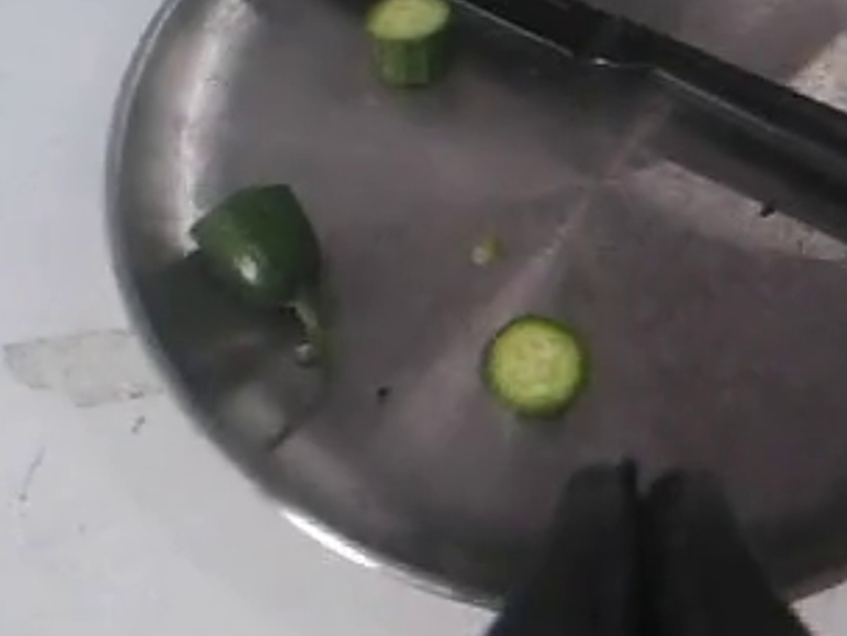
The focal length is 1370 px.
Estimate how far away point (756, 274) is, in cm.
38.7
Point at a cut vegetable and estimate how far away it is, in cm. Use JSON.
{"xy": [536, 364], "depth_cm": 34.5}
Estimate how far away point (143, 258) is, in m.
0.361
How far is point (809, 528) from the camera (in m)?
0.339
